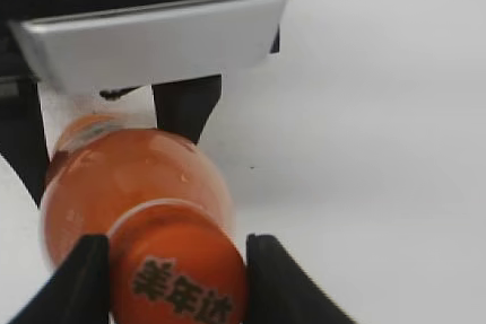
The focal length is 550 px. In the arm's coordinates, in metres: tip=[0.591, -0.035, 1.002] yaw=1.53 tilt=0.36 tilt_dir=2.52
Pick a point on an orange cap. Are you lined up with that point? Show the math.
Orange cap: at (180, 295)
Spot straight below the gripper: (179, 280)
Error right in the picture ≈ -0.003 m
Error up in the picture ≈ 0.002 m
Picture right, in the arm's axes = (cos(yaw), sin(yaw)) = (cos(1.53), sin(1.53)) = (0.041, 0.999)
Picture up, in the arm's axes = (-sin(yaw), cos(yaw)) = (-0.999, 0.041)
Move = error right × picture right + error up × picture up = -0.003 × (0.041, 0.999) + 0.002 × (-0.999, 0.041) = (-0.002, -0.003) m
Goal = tip + move = (0.591, -0.035) + (-0.002, -0.003) = (0.589, -0.038) m
Length of the move = √((-0.002)² + (-0.003)²) = 0.004 m
Lined up (within 0.02 m)? 0.004 < 0.02, so yes
